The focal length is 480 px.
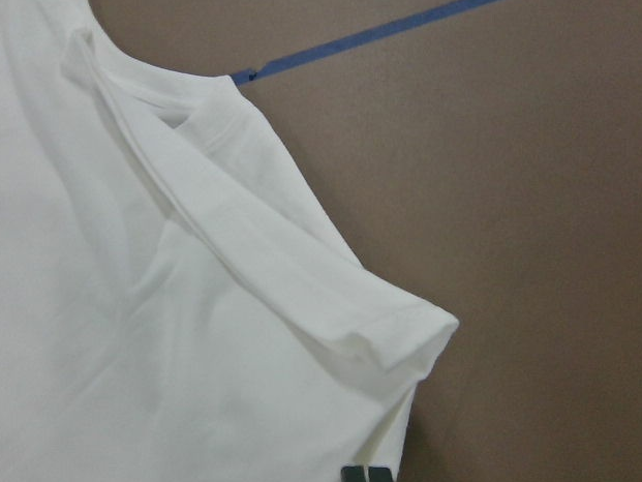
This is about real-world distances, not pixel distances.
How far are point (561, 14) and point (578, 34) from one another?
0.017m

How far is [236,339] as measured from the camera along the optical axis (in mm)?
216

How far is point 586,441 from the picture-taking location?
213 mm

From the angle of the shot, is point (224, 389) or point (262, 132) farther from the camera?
point (262, 132)

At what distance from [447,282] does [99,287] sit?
0.178m

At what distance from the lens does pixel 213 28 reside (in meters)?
0.311

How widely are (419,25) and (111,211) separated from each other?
21.5cm

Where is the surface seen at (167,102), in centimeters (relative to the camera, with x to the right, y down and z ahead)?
(-9.2, -8.3, 28.8)

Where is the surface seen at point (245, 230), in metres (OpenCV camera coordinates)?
(-0.036, -0.005, 0.231)

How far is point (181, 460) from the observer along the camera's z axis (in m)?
0.210

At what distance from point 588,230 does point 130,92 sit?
0.889 feet

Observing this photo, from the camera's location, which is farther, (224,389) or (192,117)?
(192,117)

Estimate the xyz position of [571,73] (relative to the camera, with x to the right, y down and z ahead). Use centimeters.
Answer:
(14.6, -9.7, 27.6)

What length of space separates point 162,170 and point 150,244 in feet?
0.131

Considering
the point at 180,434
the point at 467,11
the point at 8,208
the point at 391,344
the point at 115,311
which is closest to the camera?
the point at 391,344

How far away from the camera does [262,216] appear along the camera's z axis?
0.236 meters

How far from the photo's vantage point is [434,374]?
228 millimetres

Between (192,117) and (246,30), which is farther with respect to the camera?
(246,30)

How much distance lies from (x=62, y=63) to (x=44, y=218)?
0.342 ft

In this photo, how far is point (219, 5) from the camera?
0.317 meters

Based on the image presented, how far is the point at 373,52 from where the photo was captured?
292 mm

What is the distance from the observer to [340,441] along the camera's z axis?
188 mm

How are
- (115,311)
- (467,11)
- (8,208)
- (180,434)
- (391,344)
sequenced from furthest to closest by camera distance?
(467,11) → (8,208) → (115,311) → (180,434) → (391,344)
